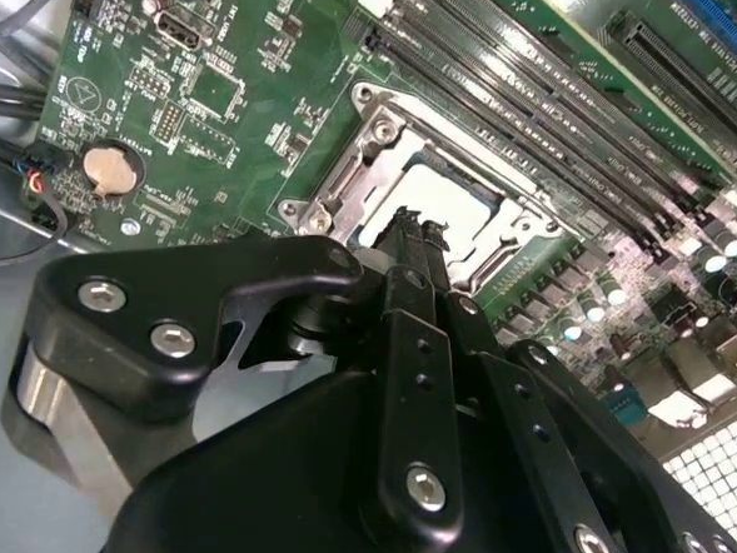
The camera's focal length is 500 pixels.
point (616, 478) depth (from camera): 91 millimeters
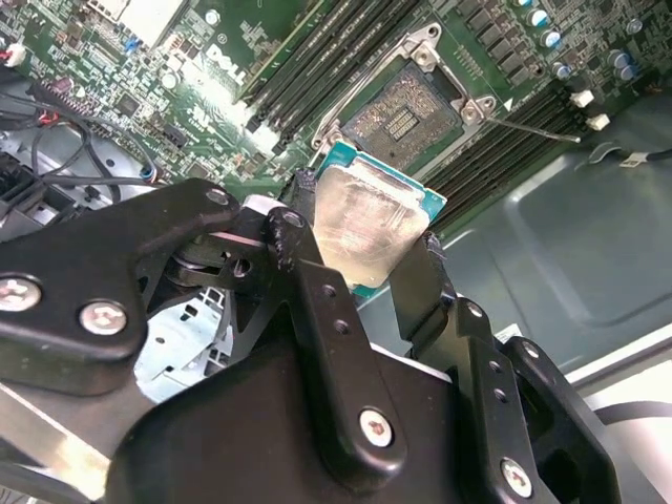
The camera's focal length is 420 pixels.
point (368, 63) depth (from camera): 242 millimeters
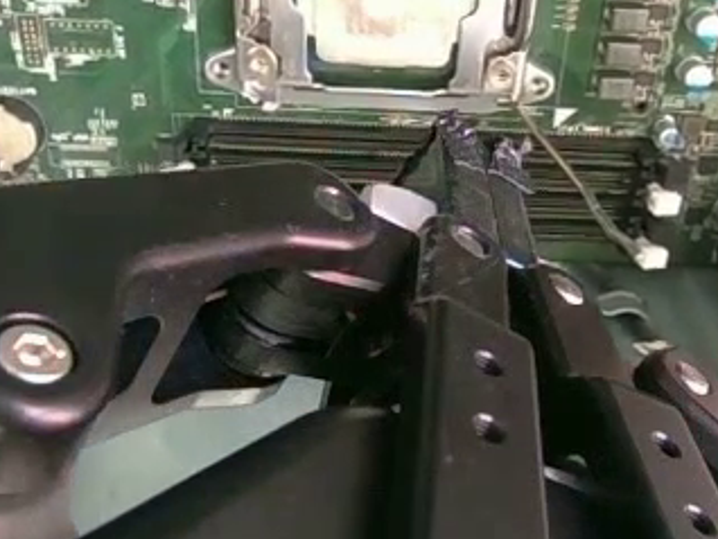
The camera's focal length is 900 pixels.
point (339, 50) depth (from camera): 250 millimeters
